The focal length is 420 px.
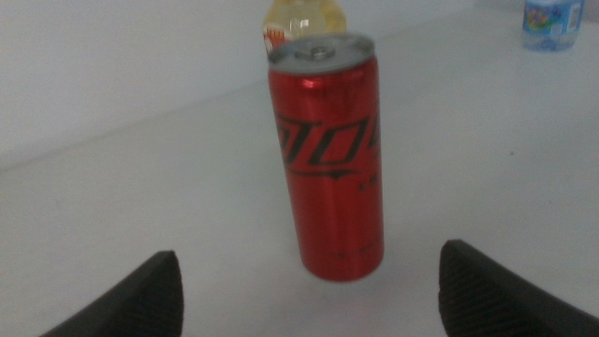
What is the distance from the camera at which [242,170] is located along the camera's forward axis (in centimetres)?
40.8

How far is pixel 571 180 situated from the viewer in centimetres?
32.7

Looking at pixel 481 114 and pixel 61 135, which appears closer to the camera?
pixel 481 114

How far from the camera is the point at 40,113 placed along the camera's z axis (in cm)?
48.5

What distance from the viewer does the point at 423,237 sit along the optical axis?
0.976 feet

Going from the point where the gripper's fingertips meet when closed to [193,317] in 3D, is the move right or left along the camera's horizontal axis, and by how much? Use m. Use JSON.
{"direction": "left", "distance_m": 0.073}

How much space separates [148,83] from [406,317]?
1.407 feet

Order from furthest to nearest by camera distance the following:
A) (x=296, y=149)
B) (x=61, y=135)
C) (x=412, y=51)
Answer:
(x=412, y=51) > (x=61, y=135) > (x=296, y=149)

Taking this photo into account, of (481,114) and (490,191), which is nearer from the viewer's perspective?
(490,191)

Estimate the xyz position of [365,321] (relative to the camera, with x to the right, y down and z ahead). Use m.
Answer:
(0.036, 0.088, 0.247)

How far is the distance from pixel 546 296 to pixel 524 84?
458 millimetres

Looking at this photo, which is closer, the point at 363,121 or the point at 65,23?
the point at 363,121

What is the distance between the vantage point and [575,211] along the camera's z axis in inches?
11.71

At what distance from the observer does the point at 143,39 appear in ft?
1.660

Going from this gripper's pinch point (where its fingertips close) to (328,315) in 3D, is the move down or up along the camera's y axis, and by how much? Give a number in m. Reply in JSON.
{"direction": "down", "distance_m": 0.058}

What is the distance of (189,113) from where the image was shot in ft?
1.814

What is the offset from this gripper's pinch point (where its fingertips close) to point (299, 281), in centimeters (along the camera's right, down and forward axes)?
(-0.6, 4.5, 16.1)

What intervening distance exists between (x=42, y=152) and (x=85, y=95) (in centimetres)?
8.5

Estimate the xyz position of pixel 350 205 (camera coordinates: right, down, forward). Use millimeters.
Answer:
(26, 19, 234)

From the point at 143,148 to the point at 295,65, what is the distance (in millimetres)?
341

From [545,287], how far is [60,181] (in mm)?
448

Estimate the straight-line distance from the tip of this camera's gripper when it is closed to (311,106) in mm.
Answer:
96

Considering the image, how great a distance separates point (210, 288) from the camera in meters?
0.285

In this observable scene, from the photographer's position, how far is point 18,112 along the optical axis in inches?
18.62

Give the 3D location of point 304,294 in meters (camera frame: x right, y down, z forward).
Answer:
(0.000, 0.079, 0.270)

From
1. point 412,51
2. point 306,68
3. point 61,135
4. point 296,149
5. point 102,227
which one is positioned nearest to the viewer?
point 306,68

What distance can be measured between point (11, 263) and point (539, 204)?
0.409m
